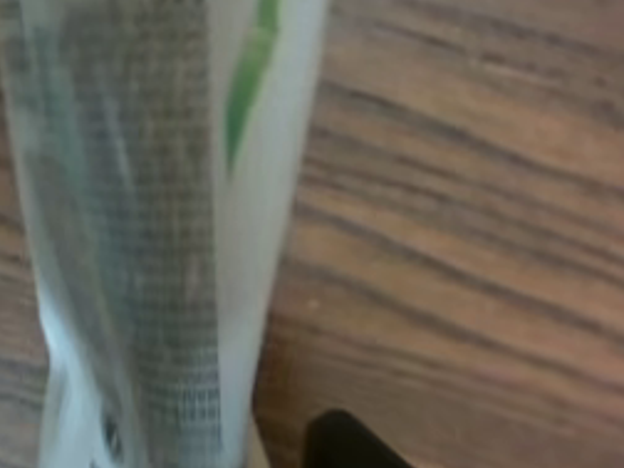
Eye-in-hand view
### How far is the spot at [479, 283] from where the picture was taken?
0.155 m.

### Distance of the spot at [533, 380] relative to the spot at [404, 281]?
0.031 m.

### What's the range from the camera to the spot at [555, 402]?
0.163 m.

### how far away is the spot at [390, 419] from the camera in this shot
0.158 m.

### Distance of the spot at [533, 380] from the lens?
0.161 m.

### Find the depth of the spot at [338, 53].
0.139 m.

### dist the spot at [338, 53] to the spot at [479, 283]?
0.049 m.

